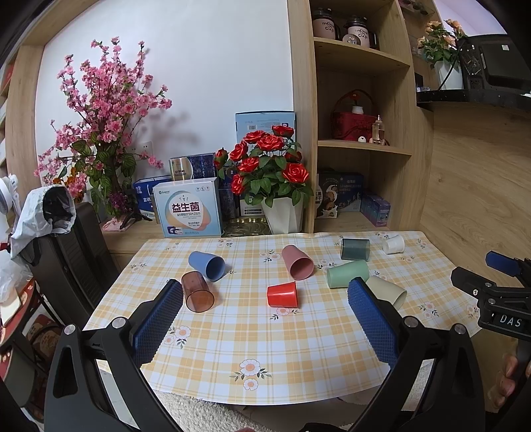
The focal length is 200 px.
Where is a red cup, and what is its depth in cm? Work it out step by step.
Pixel: (282, 293)
Edge pixels: (266, 298), (297, 294)
Apparent span = sqrt((297 - 266)**2 + (298 - 294)**2) = 31 px
True span ~ 7.1 cm
Depth = focal length * true span / apparent span = 200 * 7.1 / 31 = 45.8 cm
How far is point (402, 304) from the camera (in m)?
0.418
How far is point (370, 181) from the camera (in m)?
1.000
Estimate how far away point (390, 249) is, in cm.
61.3
